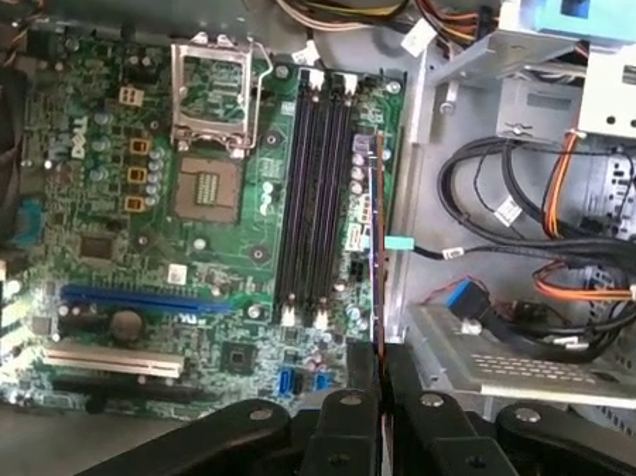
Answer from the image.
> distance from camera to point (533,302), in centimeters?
around 38.5 centimeters
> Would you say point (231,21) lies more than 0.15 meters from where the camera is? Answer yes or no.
yes
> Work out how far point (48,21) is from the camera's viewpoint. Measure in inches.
around 13.8 inches
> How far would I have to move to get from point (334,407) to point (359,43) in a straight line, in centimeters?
around 29.6 centimeters
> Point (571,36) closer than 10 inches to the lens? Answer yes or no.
yes
